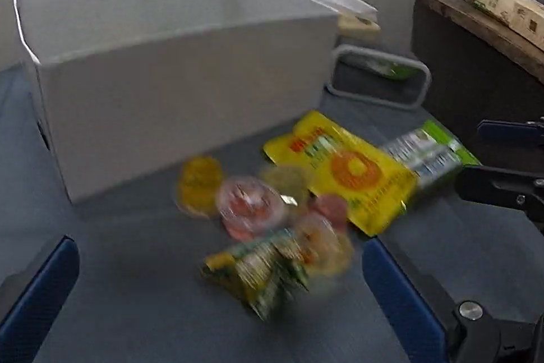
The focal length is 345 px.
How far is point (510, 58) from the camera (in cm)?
46.7
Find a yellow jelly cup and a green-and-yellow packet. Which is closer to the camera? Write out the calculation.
Yellow jelly cup: pixel (199, 183), depth ≈ 25.4 cm
Green-and-yellow packet: pixel (257, 273), depth ≈ 19.1 cm
Comparison: 19.1 < 25.4
Closer to the camera: green-and-yellow packet
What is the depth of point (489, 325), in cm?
5.4
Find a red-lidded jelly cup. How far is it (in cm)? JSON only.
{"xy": [250, 203], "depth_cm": 23.4}
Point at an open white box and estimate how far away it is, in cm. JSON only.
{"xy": [173, 69], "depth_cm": 24.1}
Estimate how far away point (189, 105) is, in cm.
27.0
